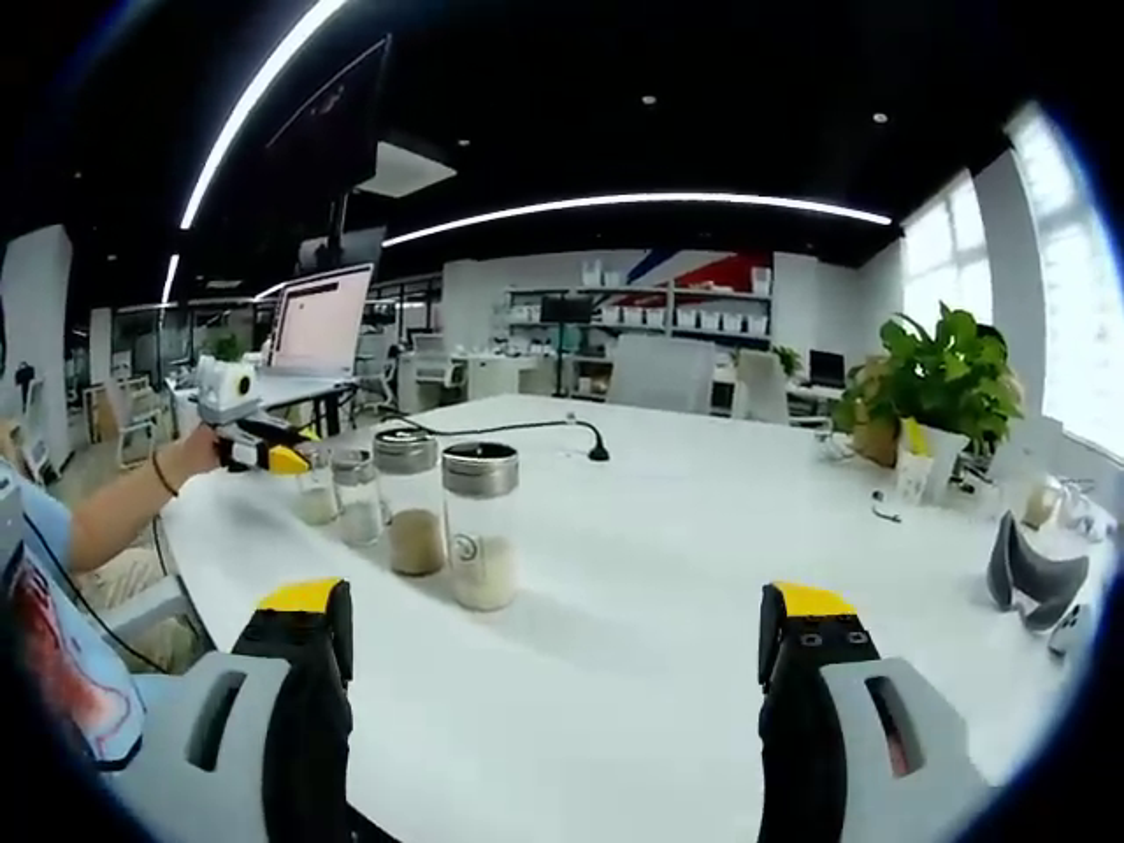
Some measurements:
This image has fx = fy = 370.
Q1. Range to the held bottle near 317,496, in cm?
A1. I'd estimate 34.5 centimetres.

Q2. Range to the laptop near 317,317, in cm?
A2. I'd estimate 69.3 centimetres.

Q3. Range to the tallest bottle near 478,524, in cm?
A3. I'd estimate 24.7 centimetres.

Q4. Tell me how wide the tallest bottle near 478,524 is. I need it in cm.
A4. Approximately 4.6 centimetres.

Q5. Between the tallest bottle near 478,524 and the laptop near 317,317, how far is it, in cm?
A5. That's roughly 73.3 centimetres.

